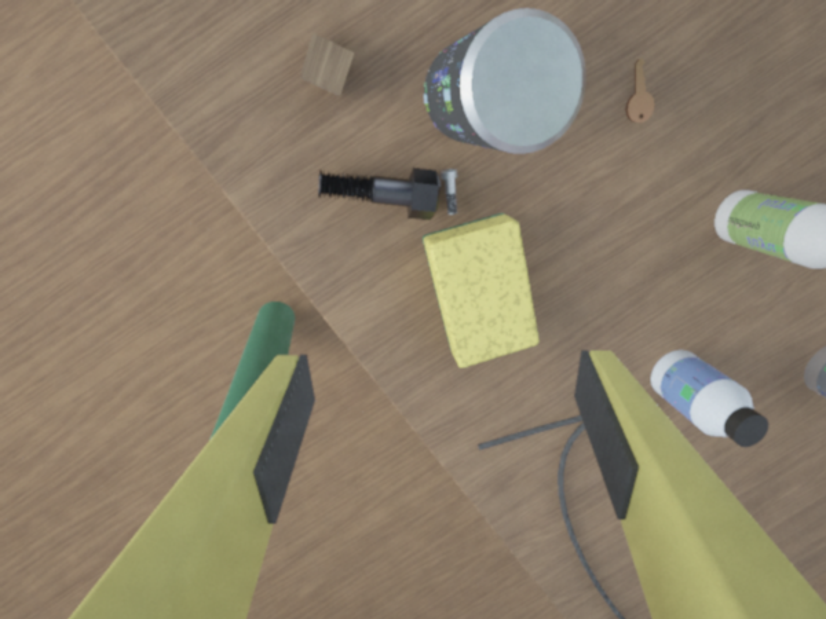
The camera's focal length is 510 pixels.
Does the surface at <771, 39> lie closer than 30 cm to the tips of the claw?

No

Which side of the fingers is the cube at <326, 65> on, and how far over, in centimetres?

left: 7.1

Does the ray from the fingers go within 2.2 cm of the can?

No

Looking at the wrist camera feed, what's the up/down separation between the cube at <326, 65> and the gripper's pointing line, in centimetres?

up: 4.2

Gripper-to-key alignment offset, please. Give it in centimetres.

right: 15.0; up: 1.6

